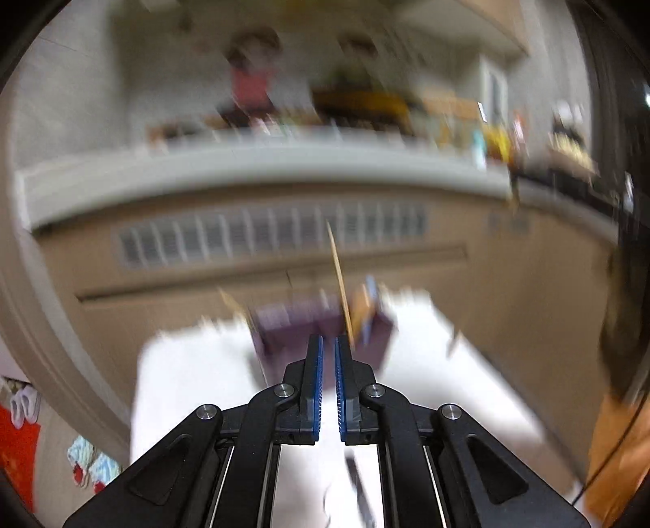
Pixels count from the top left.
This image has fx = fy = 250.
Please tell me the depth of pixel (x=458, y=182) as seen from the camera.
roughly 43.7 centimetres
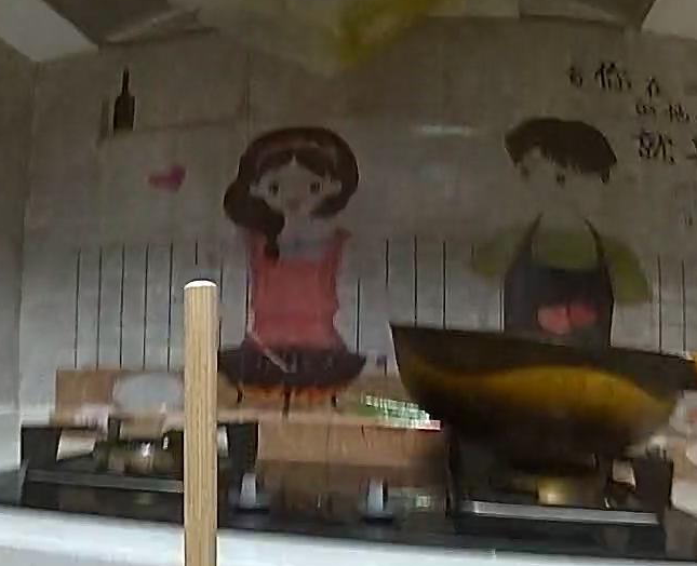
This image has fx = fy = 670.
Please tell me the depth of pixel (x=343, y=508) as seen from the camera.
roughly 49.0 centimetres
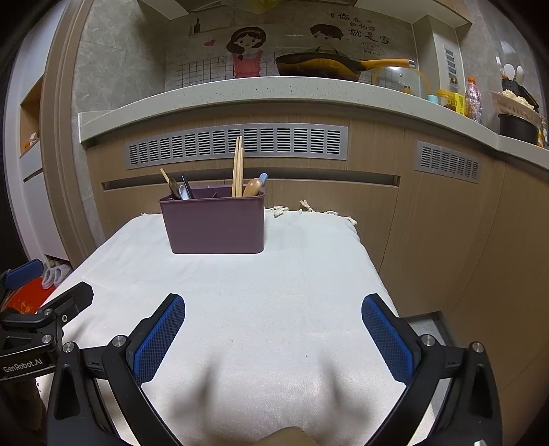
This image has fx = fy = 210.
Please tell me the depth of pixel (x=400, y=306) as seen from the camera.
roughly 64.4 centimetres
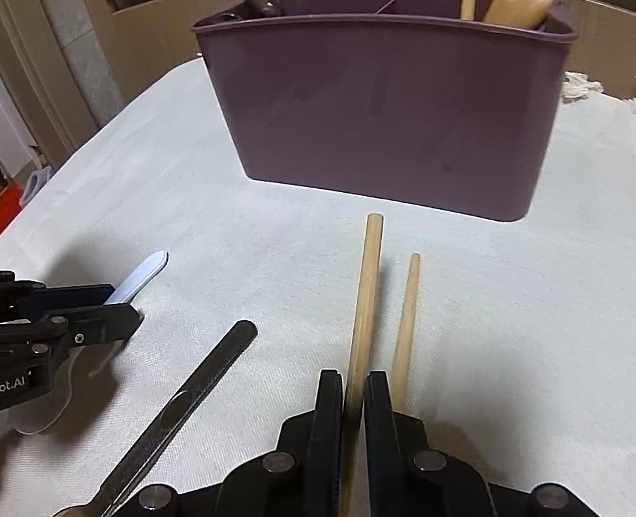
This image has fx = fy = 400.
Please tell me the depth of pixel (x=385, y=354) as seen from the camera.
roughly 16.1 centimetres
